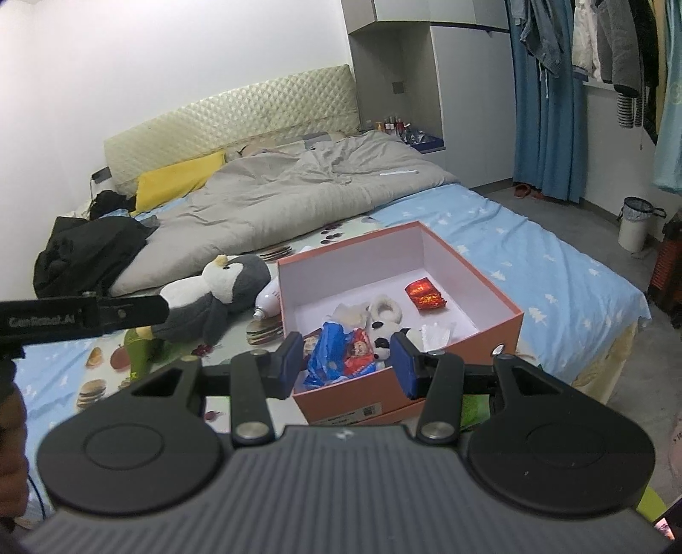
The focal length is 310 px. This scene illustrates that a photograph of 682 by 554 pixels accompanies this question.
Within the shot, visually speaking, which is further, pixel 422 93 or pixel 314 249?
pixel 422 93

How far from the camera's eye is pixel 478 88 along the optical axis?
183.0cm

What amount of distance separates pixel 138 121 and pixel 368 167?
168.8 centimetres

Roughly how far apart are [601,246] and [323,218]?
5.713 feet

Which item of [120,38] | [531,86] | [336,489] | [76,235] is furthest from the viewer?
[531,86]

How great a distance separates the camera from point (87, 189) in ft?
5.626

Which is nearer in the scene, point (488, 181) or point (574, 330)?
point (574, 330)

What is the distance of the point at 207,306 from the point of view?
0.604 meters

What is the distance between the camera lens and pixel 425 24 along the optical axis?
1526 mm

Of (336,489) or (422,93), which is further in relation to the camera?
(422,93)

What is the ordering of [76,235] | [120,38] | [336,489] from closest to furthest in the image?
1. [336,489]
2. [76,235]
3. [120,38]

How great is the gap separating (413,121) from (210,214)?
176.1 centimetres

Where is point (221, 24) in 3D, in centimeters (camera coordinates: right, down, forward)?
(-85.3, -162.2, 157.1)

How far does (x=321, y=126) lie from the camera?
2040 mm

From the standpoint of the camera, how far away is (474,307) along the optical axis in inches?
19.79

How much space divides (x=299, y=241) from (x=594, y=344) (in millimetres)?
799

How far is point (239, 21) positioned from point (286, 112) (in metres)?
0.794

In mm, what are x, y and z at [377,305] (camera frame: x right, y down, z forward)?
(59, 81, 591)

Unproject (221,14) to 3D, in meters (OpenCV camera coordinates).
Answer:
(-0.855, -1.696, 1.531)

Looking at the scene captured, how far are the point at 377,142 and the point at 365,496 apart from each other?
1.577m

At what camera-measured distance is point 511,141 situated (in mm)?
2141

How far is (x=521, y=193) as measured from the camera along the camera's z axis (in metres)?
2.197

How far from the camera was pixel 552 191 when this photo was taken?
1.988m
